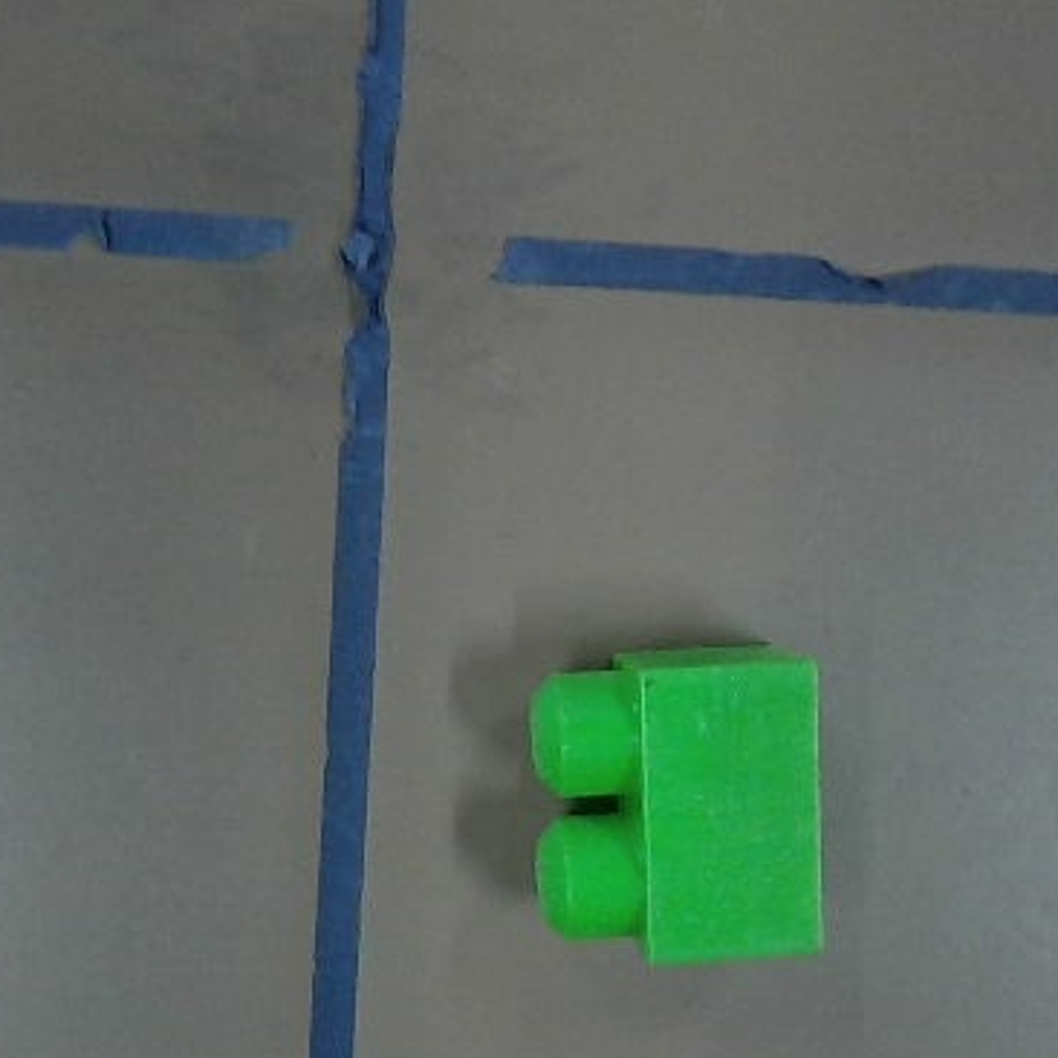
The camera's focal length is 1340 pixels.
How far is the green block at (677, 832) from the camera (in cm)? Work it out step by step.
Real span ≈ 6.4 cm
Endpoints: (673, 652), (681, 961)
Span in pixels = sqrt((681 - 673)^2 + (961 - 652)^2) = 309 px
Distance = focal length * real span / span in pixels = 1340 * 6.4 / 309 = 27.8 cm
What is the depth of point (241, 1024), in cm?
31.1
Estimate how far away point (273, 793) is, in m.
0.31
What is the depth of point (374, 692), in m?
0.30
